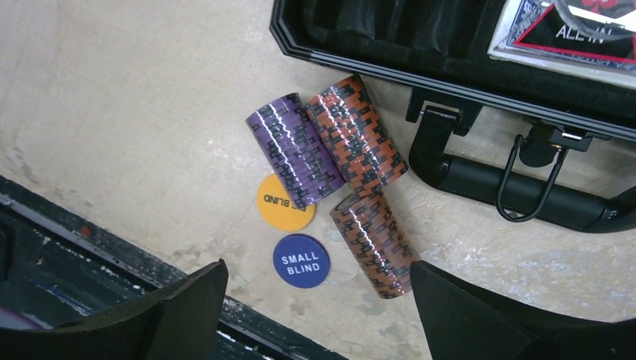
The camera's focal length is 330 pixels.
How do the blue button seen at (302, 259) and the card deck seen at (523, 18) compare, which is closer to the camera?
The card deck.
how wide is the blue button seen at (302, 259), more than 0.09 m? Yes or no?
No.
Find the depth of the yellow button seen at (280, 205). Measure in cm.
Roughly 25.4 cm.
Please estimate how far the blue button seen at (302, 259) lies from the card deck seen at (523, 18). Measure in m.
Roughly 0.212 m.
